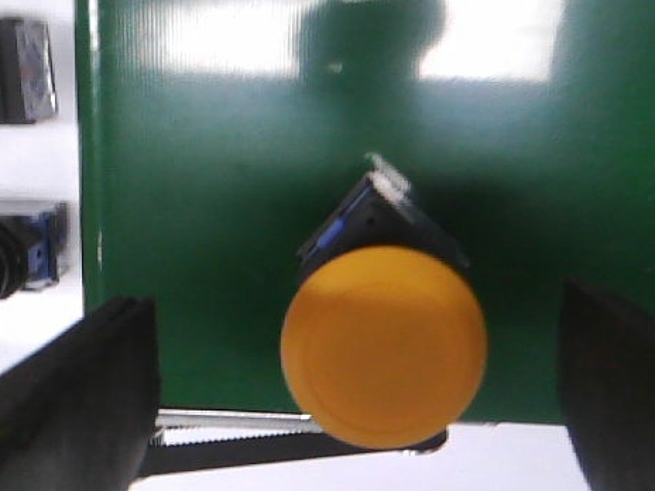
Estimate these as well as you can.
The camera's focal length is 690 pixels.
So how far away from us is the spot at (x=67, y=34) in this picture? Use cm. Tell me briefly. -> Approximately 25.8 cm.
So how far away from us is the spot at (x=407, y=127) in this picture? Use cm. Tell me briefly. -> Approximately 19.0 cm.
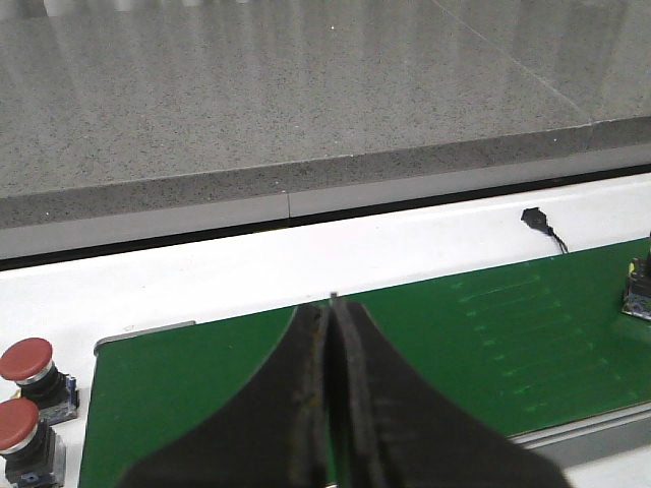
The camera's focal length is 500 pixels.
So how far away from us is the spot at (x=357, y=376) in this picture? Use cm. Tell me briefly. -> Approximately 7.9 cm.
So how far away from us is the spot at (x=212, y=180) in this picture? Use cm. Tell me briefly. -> Approximately 54.9 cm.
